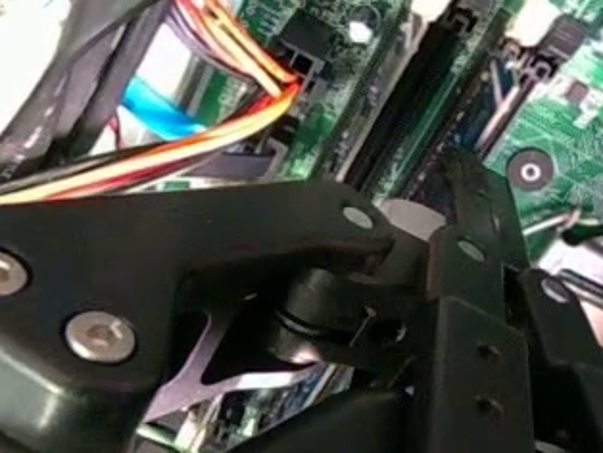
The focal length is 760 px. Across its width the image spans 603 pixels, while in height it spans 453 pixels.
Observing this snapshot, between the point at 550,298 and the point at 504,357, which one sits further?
the point at 550,298

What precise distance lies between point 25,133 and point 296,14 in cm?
6.5

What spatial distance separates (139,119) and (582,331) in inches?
3.60

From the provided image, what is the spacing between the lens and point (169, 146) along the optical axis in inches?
5.88

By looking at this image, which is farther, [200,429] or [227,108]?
[200,429]

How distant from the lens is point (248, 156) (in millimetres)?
162

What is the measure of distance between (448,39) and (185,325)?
0.094m

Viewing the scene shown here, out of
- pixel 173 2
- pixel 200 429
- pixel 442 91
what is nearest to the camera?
pixel 173 2

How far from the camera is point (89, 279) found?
0.084m

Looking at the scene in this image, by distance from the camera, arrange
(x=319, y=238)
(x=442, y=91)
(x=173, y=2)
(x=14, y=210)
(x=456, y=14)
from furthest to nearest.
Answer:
(x=442, y=91) > (x=456, y=14) > (x=173, y=2) > (x=319, y=238) > (x=14, y=210)

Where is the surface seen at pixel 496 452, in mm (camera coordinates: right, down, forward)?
(20, 23, 77)

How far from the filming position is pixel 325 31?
173 mm

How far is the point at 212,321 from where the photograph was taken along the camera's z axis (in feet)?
0.338

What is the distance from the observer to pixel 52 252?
85 mm

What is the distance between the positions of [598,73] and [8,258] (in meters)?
0.139

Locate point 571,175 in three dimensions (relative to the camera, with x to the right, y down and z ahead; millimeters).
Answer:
(68, -13, 185)

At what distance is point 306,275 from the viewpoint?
0.111 meters

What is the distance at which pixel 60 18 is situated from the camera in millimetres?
142

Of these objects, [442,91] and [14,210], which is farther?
[442,91]

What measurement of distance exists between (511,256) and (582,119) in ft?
0.199

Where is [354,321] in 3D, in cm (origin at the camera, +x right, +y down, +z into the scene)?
(0.8, 1.4, 11.2)

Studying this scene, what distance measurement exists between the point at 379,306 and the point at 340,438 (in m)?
0.034

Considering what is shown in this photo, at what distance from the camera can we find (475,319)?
99 mm
